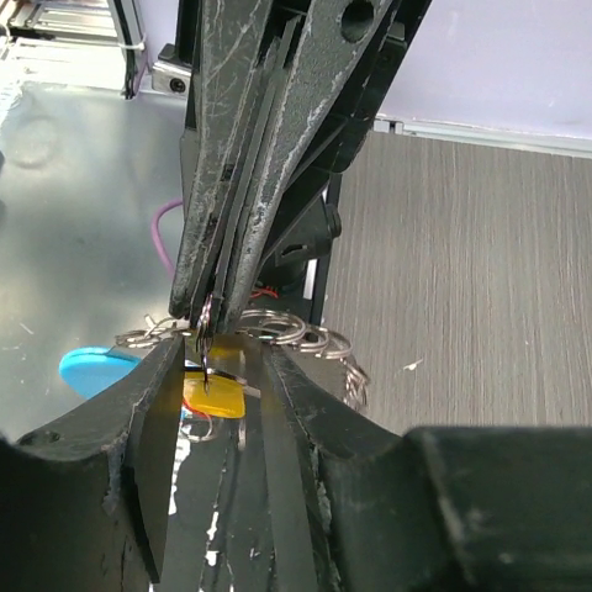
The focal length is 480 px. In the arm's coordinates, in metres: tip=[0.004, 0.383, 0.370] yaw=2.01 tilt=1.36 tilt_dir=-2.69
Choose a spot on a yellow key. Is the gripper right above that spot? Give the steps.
Yellow key: at (222, 401)
Going straight down, the gripper lands at: (219, 353)
Gap right in the picture ≈ 0.000 m
Gap up in the picture ≈ -0.010 m
Picture right, in the arm's axes = (cos(yaw), sin(yaw)) = (cos(2.01), sin(2.01)) = (-0.425, 0.905)
Picture up, in the arm's axes = (-sin(yaw), cos(yaw)) = (-0.905, -0.425)
Move = gap right × picture right + gap up × picture up = 0.000 × (-0.425, 0.905) + (-0.010) × (-0.905, -0.425) = (0.009, 0.004) m
Goal = tip + move = (0.004, 0.383) + (0.009, 0.004) = (0.013, 0.387) m
Distance to move = √(0.009² + 0.004²) = 0.010 m
Lined up (within 0.02 m)? 0.010 < 0.02, so yes
